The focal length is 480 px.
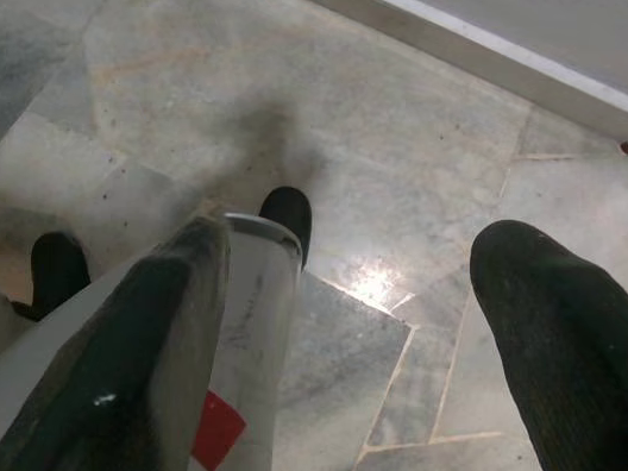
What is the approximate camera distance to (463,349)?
63.9 cm

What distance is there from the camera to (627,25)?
41.8cm

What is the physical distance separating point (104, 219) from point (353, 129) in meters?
0.358

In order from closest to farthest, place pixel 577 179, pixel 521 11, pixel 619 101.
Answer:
pixel 521 11 → pixel 619 101 → pixel 577 179

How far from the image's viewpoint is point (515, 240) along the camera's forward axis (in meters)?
0.090

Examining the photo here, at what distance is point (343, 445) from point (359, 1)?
566 mm

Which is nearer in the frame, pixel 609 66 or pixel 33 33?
pixel 609 66

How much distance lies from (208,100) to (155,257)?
601mm

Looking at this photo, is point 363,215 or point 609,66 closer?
point 609,66

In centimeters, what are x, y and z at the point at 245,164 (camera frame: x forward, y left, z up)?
(63.8, 9.1, 9.4)

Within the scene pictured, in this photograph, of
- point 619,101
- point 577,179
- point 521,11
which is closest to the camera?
point 521,11

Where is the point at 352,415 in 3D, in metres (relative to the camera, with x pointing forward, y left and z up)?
(0.646, -0.051, -0.238)

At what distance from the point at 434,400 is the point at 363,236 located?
235 millimetres

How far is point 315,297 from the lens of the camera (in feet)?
2.107

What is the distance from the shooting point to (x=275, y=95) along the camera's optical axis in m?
0.633

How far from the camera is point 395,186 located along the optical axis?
63.3 cm

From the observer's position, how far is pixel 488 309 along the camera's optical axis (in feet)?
0.320

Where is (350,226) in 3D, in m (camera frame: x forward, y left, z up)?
(0.637, -0.048, 0.012)

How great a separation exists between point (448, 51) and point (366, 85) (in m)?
0.110

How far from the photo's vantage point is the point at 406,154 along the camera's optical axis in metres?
0.630

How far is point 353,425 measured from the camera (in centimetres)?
64.7

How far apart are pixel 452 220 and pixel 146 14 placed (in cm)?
49.6

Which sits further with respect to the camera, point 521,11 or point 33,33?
point 33,33
